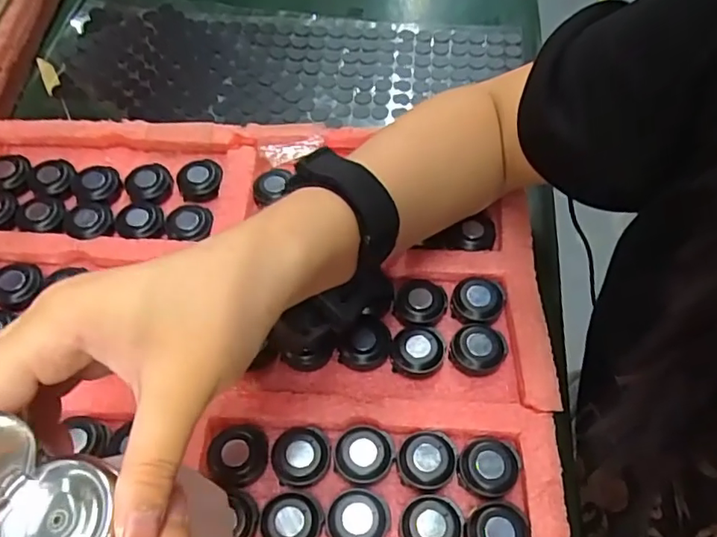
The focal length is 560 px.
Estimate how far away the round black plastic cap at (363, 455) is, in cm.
28.5
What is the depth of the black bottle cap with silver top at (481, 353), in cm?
31.2
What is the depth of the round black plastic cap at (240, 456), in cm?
27.8
